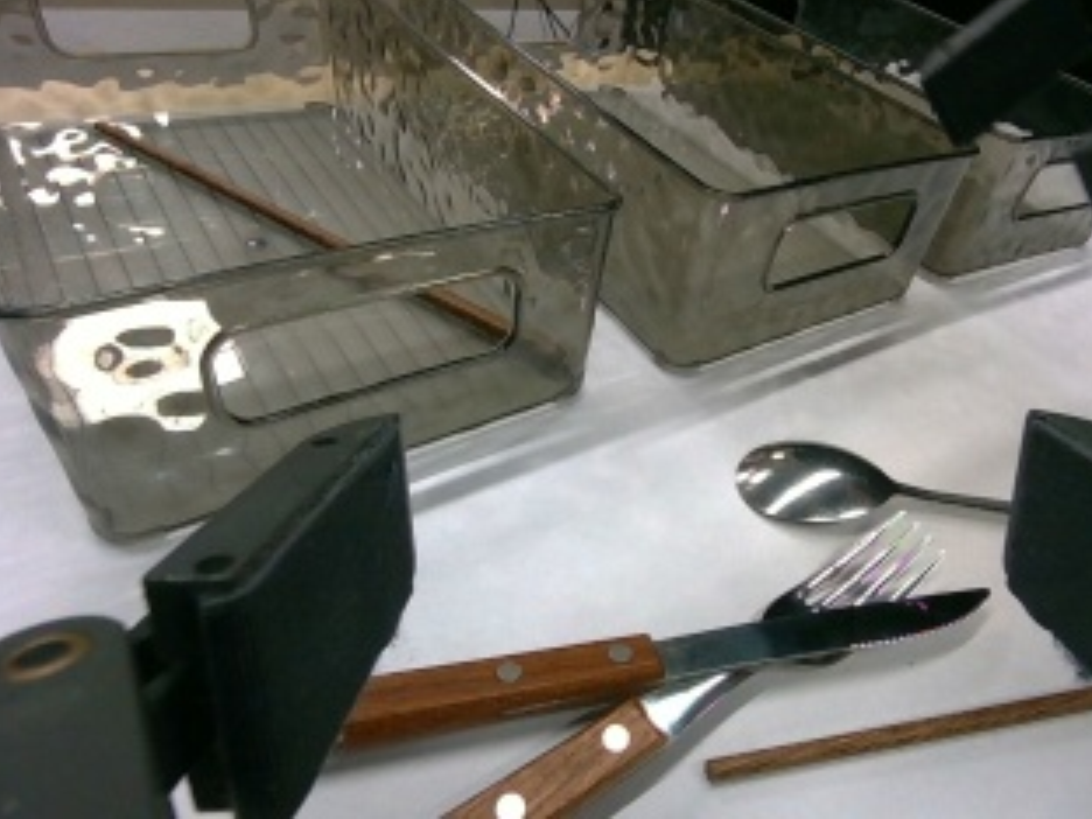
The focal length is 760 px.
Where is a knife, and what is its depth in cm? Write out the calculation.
Pixel: (432, 701)
Edge pixels: (630, 637), (640, 692)
Size in pixels = √((640 − 630)² + (692 − 637)²) = 56 px
Actual size ≈ 1.3 cm
Distance from the camera = focal length × actual size / size in pixels = 760 × 1.3 / 56 = 17.6 cm
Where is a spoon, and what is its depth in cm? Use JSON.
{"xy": [806, 481], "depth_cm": 25.8}
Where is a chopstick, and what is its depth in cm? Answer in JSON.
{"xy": [456, 306], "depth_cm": 28.5}
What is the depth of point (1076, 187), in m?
0.396
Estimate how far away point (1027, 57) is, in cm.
19.2
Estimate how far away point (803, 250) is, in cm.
34.1
